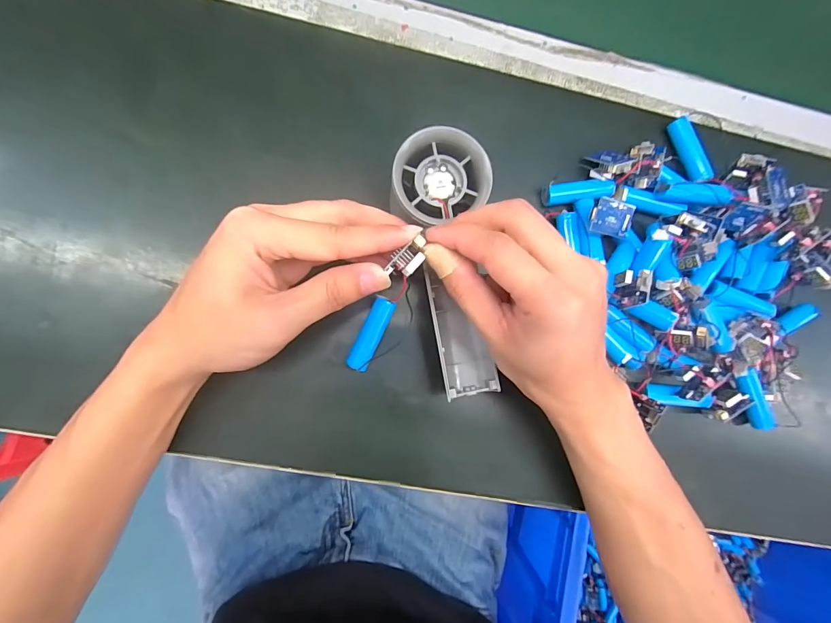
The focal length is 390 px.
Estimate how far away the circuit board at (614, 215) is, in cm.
25.7
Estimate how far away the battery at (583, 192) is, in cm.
27.6
